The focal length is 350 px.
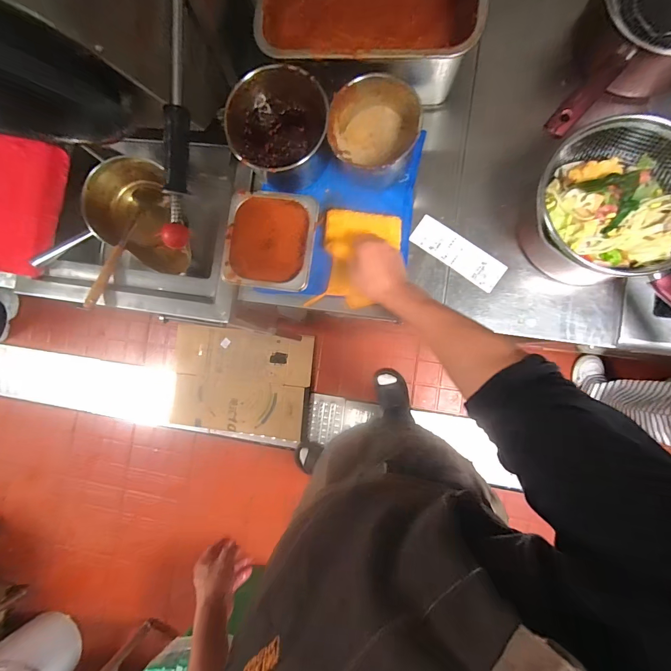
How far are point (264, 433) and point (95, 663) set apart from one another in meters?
1.26

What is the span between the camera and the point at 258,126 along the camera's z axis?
0.65m

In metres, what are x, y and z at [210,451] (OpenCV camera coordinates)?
(-0.574, 0.533, 1.624)

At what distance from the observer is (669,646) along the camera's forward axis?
0.14m

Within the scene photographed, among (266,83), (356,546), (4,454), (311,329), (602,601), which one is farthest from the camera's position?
(4,454)

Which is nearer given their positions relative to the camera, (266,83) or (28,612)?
(266,83)

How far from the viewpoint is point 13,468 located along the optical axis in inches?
64.98

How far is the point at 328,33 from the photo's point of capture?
61.9cm

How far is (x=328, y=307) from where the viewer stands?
677 mm

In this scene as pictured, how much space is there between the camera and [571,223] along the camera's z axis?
53.6cm

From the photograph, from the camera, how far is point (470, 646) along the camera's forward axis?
0.587 feet

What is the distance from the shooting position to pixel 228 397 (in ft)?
5.04

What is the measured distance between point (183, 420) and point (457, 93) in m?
1.54

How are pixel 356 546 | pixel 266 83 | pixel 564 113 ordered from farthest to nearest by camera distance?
pixel 266 83 > pixel 564 113 > pixel 356 546

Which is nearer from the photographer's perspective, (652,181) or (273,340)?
(652,181)

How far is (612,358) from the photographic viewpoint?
1381 millimetres

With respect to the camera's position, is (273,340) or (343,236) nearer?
(343,236)

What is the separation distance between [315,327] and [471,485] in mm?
1045

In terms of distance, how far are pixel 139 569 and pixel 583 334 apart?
6.799 ft

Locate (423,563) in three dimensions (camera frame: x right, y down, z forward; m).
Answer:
(0.059, 0.154, 0.238)

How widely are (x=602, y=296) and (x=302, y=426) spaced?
1148mm

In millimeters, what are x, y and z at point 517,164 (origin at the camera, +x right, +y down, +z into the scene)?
(331, -311, 642)

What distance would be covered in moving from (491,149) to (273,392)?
117.5cm
